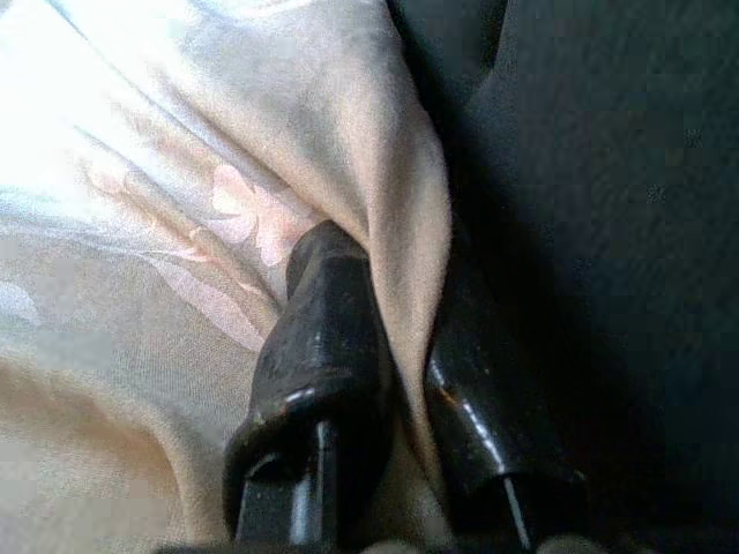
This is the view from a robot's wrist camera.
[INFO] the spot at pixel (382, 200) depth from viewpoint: 0.069 m
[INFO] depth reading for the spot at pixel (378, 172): 0.071 m
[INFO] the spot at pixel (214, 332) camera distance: 0.086 m
